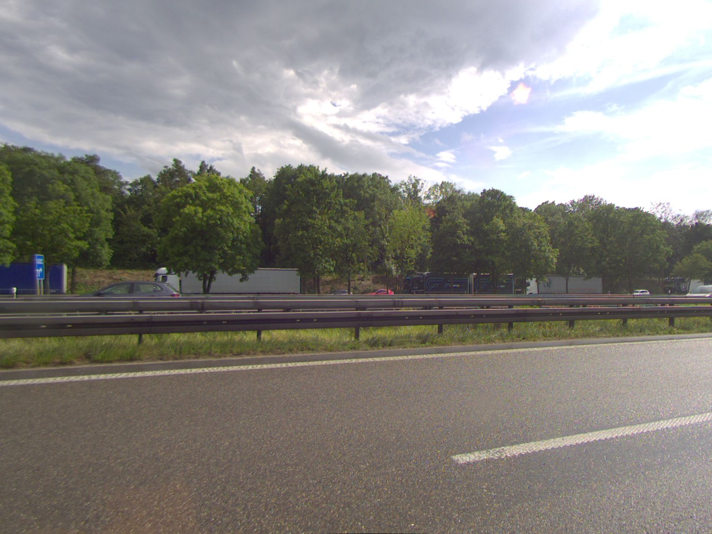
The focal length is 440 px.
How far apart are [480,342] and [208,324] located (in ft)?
18.2

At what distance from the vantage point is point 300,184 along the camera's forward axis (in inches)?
1562

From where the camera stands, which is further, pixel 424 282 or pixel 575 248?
pixel 424 282

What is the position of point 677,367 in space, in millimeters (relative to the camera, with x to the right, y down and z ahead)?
(5012, 1509, 6576)

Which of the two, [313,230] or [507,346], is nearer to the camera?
[507,346]

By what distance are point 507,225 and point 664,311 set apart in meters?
35.7

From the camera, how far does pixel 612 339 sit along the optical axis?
955 cm

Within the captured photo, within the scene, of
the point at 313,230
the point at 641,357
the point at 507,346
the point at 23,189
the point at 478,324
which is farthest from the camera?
the point at 23,189

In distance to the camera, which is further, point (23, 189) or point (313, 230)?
point (23, 189)

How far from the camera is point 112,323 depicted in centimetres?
732

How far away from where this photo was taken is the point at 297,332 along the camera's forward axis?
28.7ft

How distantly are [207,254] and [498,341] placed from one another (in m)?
28.8

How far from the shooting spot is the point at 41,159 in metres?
53.5

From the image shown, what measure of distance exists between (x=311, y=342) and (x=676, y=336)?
28.3ft

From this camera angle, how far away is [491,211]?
1882 inches

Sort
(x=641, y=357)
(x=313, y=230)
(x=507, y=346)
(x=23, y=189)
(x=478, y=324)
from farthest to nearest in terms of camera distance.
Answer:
(x=23, y=189)
(x=313, y=230)
(x=478, y=324)
(x=507, y=346)
(x=641, y=357)

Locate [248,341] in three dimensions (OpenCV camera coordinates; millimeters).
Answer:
(-1878, 1269, 7833)

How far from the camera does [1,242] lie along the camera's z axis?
31.8 metres

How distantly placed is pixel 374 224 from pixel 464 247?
34.8ft

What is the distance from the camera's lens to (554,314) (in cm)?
1064

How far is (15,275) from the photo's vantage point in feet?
144

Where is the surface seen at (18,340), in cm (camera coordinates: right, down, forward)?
(-556, 117, 752)

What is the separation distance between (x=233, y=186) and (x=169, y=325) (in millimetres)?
29386
